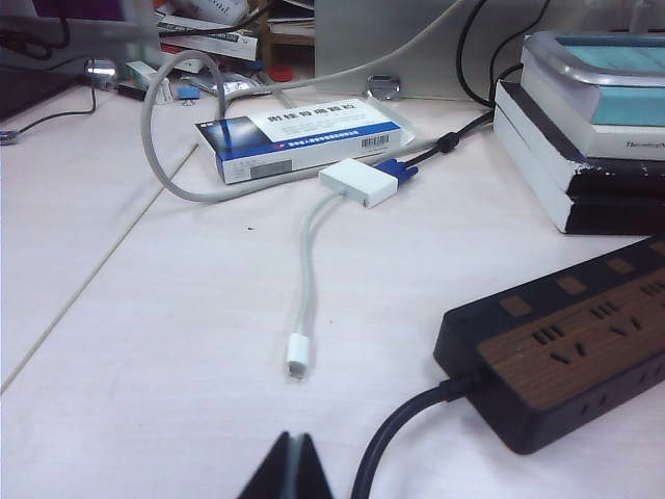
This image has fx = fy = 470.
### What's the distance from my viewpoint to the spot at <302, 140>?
Measured from the camera, the spot at <302, 140> is 46 cm away.

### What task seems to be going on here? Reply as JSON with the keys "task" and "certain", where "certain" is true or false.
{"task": "possibly reaching for or handling the white cable adapter on the table", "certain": false}

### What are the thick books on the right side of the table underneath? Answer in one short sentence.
The books are under a container with a teal top.

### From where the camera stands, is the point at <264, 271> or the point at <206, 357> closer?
Comparing the point at <264, 271> with the point at <206, 357>, the nearer to the camera is the point at <206, 357>.

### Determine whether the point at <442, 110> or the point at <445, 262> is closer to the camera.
Comparing how far the point at <442, 110> and the point at <445, 262> are from the camera, the nearer is the point at <445, 262>.

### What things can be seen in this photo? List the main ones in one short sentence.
There is a power strip, a white adapter with a short cable, a blue and white box, a stack of books, several cables and part of a dark gripper on a pale table.

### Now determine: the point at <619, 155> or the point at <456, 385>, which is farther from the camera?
Measured from the camera, the farther of the point at <619, 155> and the point at <456, 385> is the point at <619, 155>.

